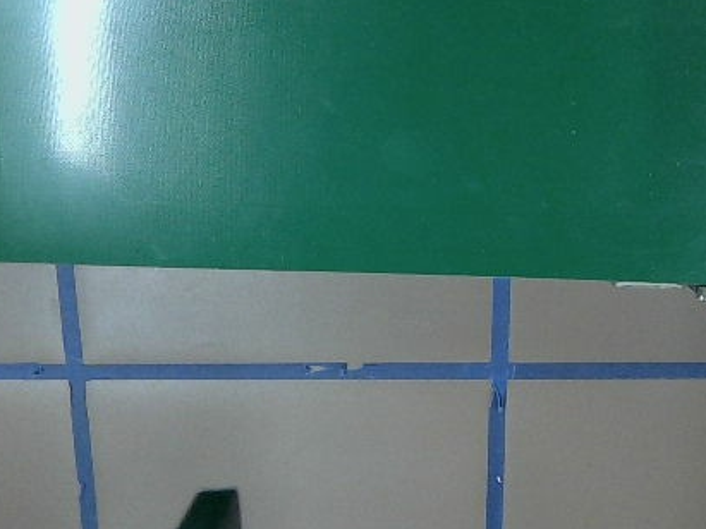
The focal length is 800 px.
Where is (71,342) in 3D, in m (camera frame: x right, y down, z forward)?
(-0.161, 0.044, 0.479)

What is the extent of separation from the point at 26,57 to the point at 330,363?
22.5 centimetres

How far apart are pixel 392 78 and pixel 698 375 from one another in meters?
0.253

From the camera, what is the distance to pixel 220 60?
362mm

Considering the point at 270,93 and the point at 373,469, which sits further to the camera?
the point at 373,469

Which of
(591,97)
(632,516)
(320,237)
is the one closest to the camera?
(591,97)

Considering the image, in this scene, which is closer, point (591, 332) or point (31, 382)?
point (591, 332)

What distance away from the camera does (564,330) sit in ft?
1.479

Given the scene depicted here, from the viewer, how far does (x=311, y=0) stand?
1.150 feet

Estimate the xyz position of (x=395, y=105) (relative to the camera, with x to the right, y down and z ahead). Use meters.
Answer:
(0.019, -0.072, 0.359)

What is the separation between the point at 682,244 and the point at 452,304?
0.137 m

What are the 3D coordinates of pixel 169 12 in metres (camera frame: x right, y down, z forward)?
(-0.082, -0.113, 0.359)

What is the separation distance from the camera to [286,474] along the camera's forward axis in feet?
1.609

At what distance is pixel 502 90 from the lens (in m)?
0.352

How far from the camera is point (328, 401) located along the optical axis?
475mm

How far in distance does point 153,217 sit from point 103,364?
13.8cm

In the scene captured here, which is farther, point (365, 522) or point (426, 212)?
point (365, 522)

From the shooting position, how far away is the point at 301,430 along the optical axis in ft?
1.579

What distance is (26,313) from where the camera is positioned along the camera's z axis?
47.6 centimetres

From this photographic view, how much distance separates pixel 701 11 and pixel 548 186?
10.2 cm

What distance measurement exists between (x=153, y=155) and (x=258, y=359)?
0.485 feet

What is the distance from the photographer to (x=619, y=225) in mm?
362

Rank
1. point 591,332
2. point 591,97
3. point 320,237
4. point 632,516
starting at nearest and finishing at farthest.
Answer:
point 591,97 < point 320,237 < point 591,332 < point 632,516
